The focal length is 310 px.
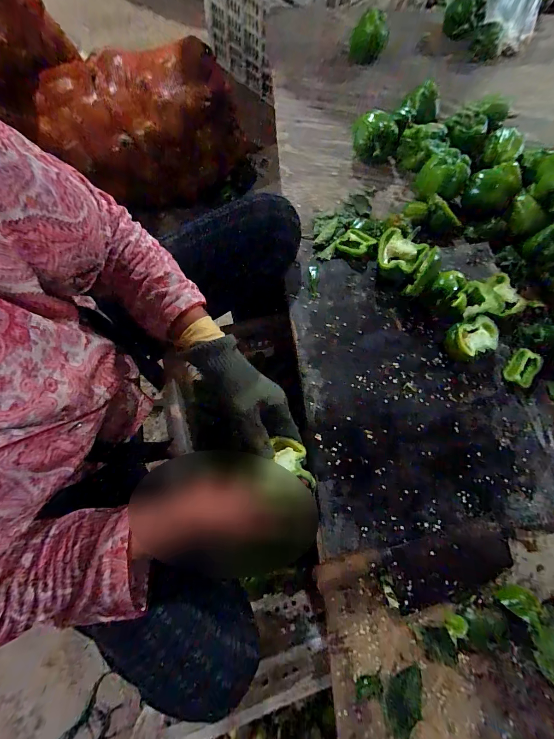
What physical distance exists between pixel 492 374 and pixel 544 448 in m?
0.128

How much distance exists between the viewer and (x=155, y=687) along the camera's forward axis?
316 millimetres

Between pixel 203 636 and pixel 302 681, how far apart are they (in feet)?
0.714

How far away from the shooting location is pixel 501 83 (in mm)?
763

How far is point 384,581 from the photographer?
1.315ft

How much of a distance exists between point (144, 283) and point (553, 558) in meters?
0.638

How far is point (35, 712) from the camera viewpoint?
60.8 centimetres

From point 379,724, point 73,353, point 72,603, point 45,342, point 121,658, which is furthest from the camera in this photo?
point 379,724

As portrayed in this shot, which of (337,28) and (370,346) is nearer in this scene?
(370,346)

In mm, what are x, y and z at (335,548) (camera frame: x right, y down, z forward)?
(75, 228, 398)

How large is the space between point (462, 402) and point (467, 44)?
865 mm

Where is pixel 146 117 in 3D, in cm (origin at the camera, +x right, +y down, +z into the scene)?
(-32.0, -61.5, 76.2)

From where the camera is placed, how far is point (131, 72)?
73.7 centimetres

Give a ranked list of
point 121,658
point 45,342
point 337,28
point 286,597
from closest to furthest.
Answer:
1. point 45,342
2. point 121,658
3. point 286,597
4. point 337,28

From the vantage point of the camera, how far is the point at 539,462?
1.491ft

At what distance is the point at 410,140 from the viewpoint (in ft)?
1.866

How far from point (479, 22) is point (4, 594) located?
4.349 feet

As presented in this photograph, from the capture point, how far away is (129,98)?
0.751 m

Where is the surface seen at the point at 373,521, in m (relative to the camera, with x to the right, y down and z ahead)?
(0.128, 0.201, 0.414)

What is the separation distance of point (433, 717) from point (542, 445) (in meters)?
0.378

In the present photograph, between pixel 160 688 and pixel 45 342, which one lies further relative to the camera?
pixel 160 688

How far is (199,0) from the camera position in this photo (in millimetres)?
1173
